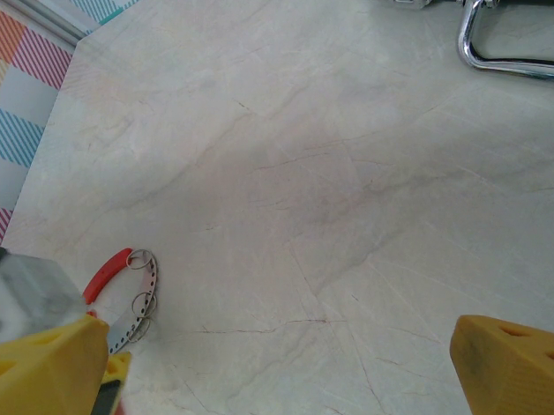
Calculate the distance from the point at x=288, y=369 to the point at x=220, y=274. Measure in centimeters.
8.9 cm
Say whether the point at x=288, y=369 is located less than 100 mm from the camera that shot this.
no
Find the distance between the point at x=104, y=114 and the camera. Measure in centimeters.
48.9 cm
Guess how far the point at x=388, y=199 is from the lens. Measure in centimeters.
20.3 cm
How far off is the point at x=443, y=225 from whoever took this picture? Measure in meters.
0.182 m
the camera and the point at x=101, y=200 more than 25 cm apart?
yes
